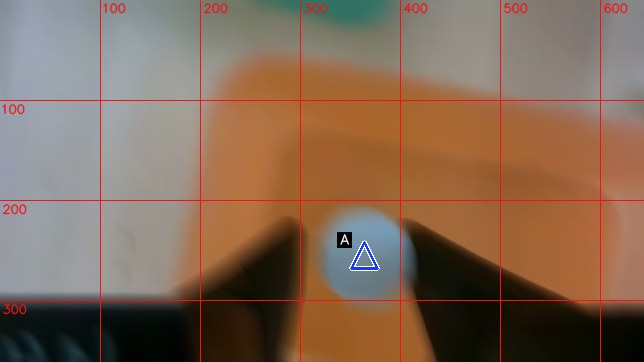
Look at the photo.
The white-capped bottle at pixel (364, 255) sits 1.7 cm from the gripper's fingertips.
